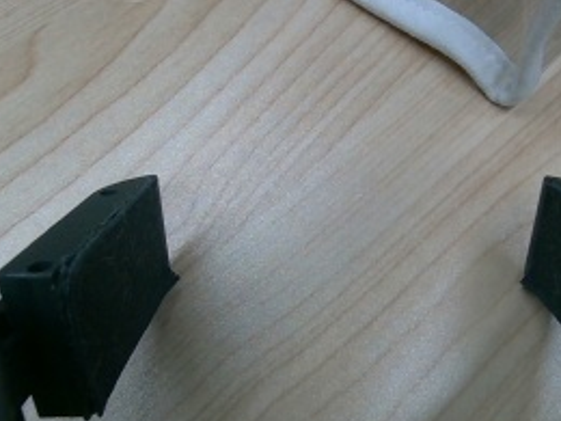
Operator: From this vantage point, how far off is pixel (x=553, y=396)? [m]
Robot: approximately 0.089 meters
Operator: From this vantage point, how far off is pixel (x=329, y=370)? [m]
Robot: approximately 0.095 meters
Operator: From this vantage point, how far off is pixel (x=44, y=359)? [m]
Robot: approximately 0.063 meters
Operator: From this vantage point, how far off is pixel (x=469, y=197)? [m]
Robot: approximately 0.109 meters
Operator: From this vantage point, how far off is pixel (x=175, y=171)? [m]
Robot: approximately 0.117 meters
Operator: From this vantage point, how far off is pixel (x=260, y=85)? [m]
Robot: approximately 0.127 meters
